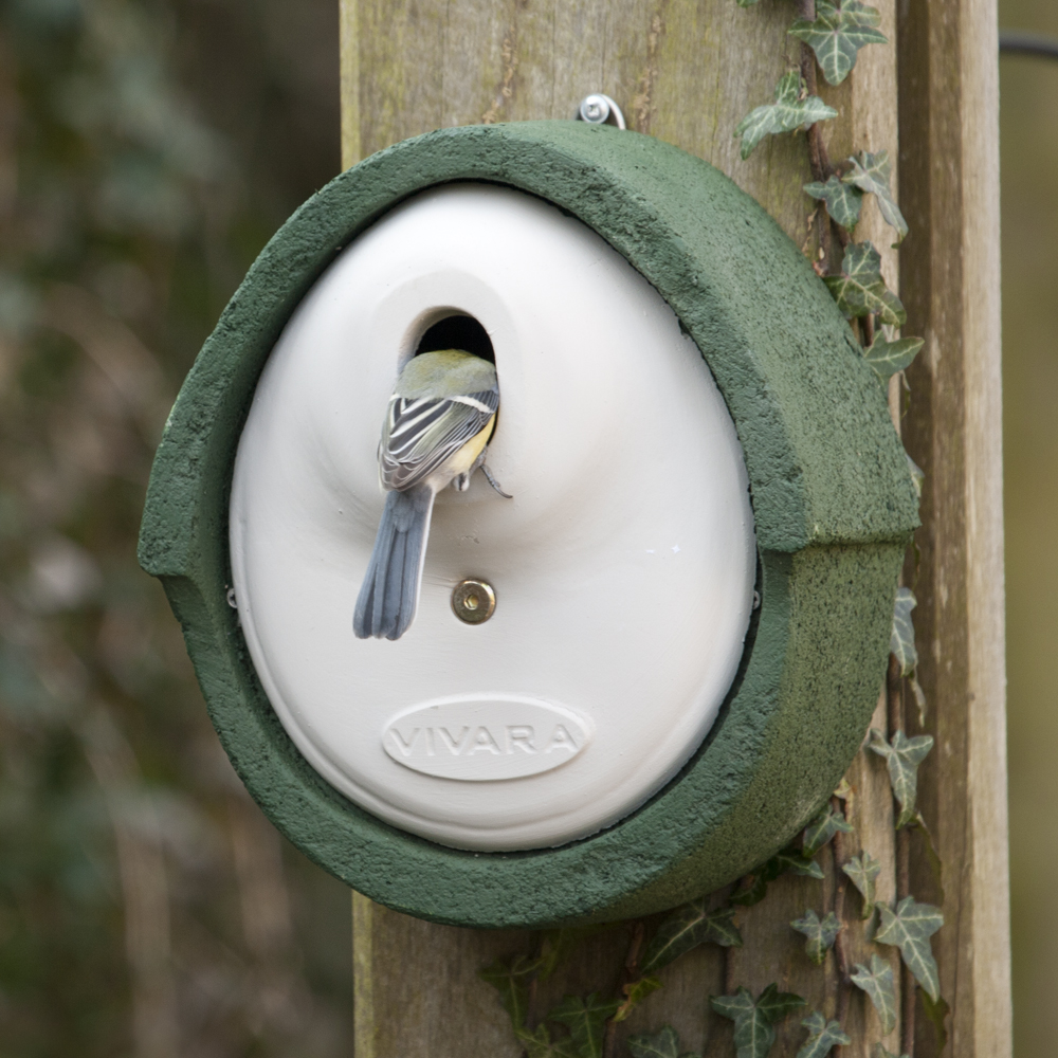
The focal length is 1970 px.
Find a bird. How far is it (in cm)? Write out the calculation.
Position in the image: (418, 472)
Edges: (369, 637), (460, 349)
Size in the image = √((460 - 369)² + (637 - 349)²) = 302 px
Actual size ≈ 10.2 cm
Distance from the camera = focal length × actual size / size in the image = 1970 × 10.2 / 302 = 66.5 cm
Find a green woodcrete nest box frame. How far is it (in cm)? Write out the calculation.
Position in the image: (597, 547)
Edges: (521, 128), (559, 922)
Size in the image = √((559 - 521)² + (922 - 128)²) = 795 px
Actual size ≈ 28.1 cm
Distance from the camera = focal length × actual size / size in the image = 1970 × 28.1 / 795 = 69.6 cm
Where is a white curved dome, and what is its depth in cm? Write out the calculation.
Position in the image: (548, 554)
Edges: (474, 184), (522, 845)
Size in the image = √((522 - 474)² + (845 - 184)²) = 663 px
Actual size ≈ 23.4 cm
Distance from the camera = focal length × actual size / size in the image = 1970 × 23.4 / 663 = 69.5 cm
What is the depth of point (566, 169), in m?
0.688
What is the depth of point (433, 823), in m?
0.714
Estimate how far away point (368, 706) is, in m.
0.718
